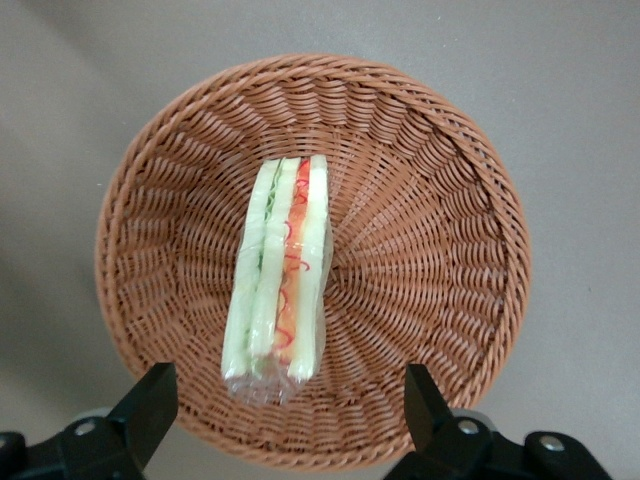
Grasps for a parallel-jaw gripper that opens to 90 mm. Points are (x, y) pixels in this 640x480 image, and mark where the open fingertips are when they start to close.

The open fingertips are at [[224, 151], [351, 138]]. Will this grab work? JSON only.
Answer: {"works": false, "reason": "misses"}

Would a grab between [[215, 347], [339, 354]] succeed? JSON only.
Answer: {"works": true}

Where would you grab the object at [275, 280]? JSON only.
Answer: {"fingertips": [[211, 286], [342, 295]]}

